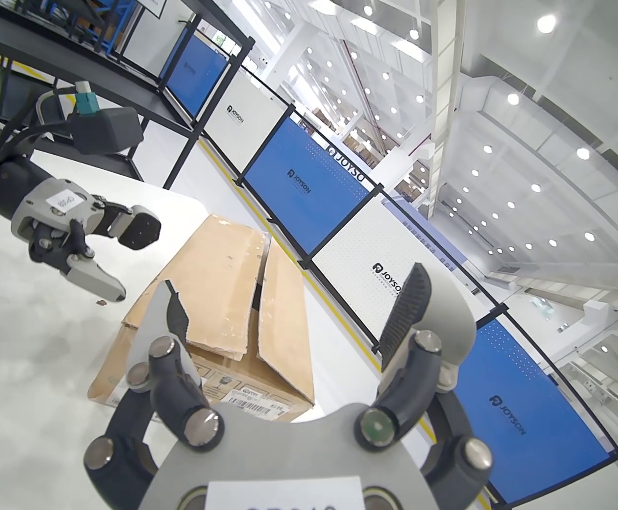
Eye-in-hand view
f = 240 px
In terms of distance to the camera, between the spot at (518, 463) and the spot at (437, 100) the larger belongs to the spot at (437, 100).
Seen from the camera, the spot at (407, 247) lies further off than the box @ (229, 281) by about one hundred eighty-four centimetres.
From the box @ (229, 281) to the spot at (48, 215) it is twenty-one centimetres.
